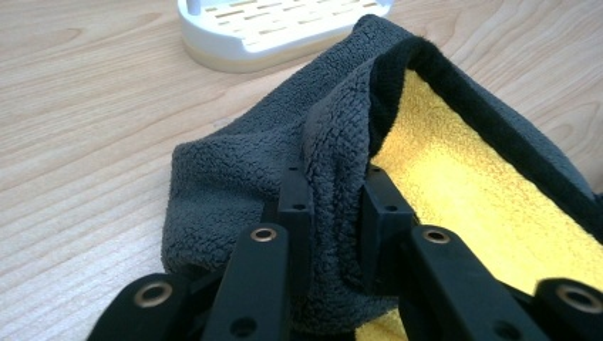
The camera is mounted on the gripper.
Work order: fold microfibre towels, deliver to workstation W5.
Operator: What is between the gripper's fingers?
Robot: A folded part of the cloth is between the gripper's fingers.
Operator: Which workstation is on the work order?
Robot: Workstation W5
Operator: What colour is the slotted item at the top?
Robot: The slotted item is white.
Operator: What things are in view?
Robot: Cloth, slotted tray, gripper, wooden surface
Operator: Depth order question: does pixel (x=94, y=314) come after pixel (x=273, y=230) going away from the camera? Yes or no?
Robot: Yes.
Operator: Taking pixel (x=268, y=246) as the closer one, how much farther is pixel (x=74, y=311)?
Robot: Around 3.7 cm.
